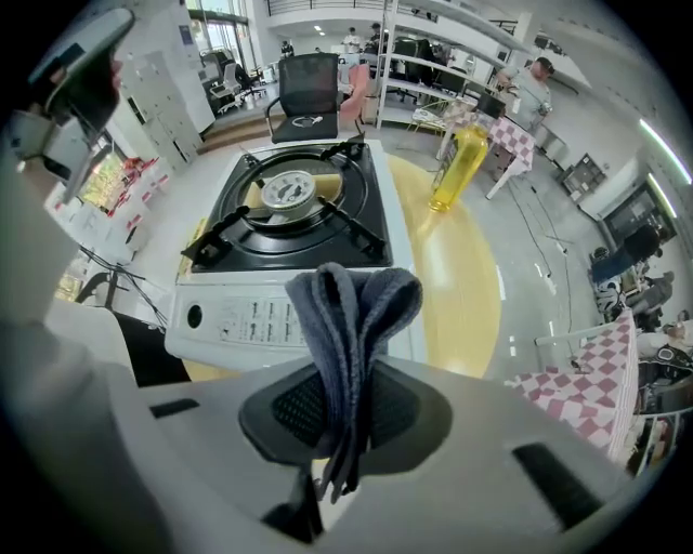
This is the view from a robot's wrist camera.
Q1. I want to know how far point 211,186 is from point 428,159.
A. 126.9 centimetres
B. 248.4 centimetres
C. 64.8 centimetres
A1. B.

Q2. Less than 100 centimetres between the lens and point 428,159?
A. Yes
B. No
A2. B.

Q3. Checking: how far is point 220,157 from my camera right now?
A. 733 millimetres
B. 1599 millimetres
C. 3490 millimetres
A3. B.

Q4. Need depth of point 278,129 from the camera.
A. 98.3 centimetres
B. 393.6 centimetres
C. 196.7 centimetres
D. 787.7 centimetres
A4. A.

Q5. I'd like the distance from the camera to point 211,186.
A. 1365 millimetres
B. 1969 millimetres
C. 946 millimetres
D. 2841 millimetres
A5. A.

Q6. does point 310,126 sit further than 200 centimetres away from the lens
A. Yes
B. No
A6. B.

